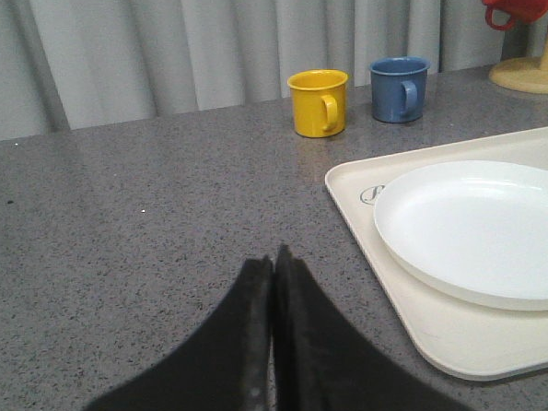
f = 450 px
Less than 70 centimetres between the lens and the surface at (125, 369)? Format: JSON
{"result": true}
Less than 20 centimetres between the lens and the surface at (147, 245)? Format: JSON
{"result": false}
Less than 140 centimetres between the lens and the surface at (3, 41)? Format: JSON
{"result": true}
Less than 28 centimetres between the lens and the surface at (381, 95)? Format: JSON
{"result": false}
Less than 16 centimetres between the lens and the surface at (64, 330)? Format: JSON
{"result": false}
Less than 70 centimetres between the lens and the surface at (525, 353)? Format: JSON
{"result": true}
